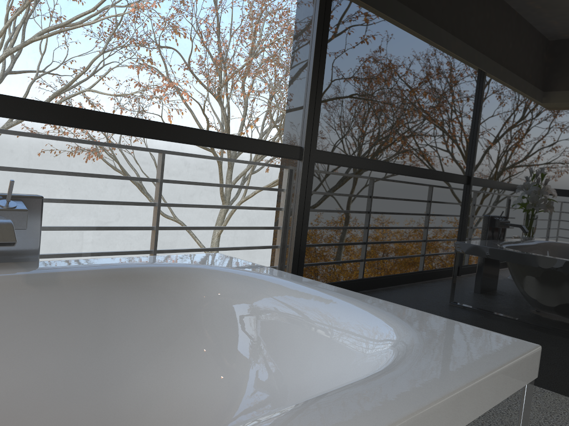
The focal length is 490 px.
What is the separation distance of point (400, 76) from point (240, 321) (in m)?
1.87

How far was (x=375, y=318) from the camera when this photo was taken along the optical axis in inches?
54.5

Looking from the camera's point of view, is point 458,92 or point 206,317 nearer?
point 206,317

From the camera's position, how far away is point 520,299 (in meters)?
2.40

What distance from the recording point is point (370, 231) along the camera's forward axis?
3.01 m

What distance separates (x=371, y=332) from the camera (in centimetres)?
134

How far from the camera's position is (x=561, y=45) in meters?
2.30

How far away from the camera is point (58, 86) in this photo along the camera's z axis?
3.75 metres

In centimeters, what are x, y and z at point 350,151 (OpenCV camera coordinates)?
(42, -36, 313)

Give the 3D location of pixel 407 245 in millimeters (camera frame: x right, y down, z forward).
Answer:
(705, 215, 2834)

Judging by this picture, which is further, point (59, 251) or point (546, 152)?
point (59, 251)

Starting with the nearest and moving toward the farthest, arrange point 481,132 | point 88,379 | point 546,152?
point 88,379, point 546,152, point 481,132

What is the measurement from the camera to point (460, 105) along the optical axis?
8.65 feet

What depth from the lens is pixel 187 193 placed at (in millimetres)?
4436

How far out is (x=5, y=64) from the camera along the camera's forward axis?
14.1 m

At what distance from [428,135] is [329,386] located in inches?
70.3

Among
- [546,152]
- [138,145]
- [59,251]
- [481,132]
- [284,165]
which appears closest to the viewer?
[546,152]

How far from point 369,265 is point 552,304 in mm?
1023

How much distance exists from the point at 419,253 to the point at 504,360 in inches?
66.9

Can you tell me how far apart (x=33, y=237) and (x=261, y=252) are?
11.6 ft

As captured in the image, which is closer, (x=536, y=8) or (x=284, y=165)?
(x=536, y=8)

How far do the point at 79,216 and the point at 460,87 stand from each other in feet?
9.32

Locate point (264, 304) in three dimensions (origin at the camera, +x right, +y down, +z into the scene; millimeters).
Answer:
(-69, 328, 1668)
